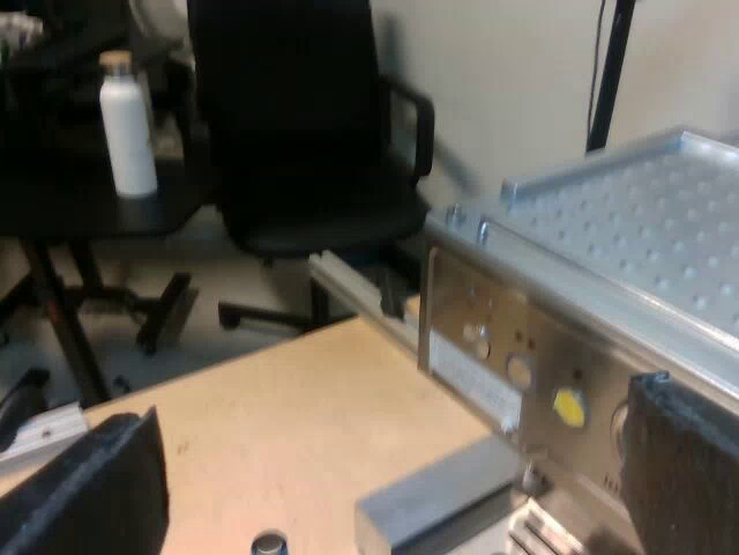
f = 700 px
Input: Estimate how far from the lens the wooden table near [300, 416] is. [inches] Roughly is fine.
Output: 28in
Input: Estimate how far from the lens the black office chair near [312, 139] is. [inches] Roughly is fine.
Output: 70in
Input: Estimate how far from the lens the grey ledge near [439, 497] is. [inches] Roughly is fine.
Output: 22in
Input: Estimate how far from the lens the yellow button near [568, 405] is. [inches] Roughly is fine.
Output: 12in
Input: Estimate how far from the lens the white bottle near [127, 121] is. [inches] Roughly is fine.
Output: 49in
